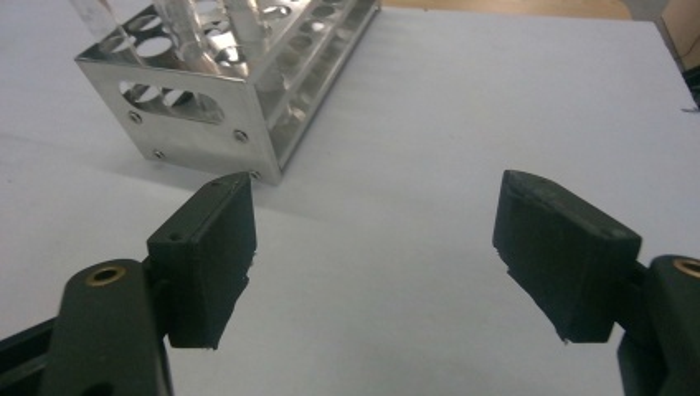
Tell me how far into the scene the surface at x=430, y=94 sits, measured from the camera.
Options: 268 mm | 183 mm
268 mm
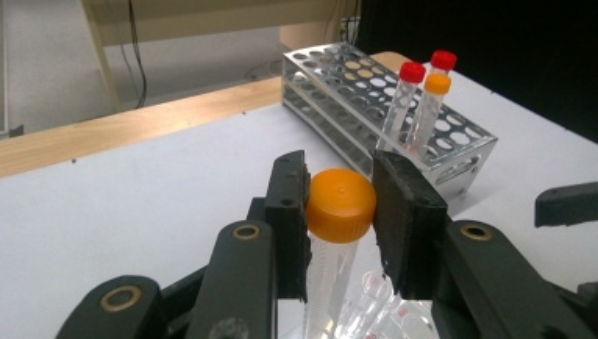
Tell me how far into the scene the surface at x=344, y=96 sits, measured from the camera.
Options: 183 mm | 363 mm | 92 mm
363 mm
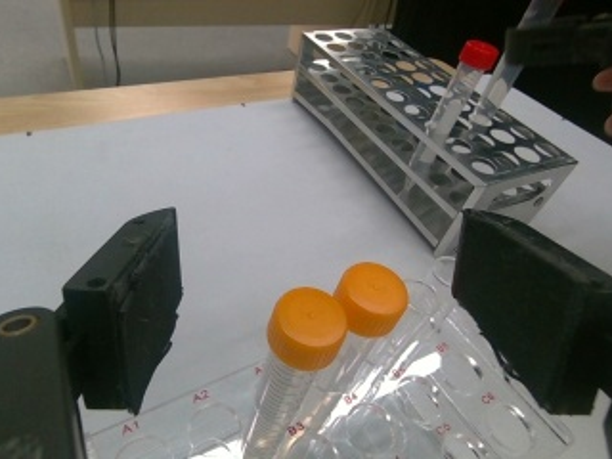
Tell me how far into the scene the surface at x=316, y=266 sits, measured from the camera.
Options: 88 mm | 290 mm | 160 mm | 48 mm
290 mm
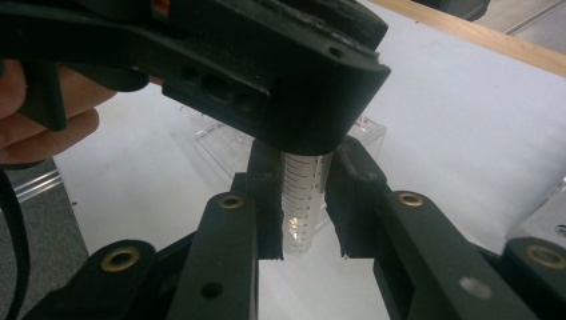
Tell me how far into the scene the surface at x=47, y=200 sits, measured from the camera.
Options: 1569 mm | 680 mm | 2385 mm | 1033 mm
1033 mm
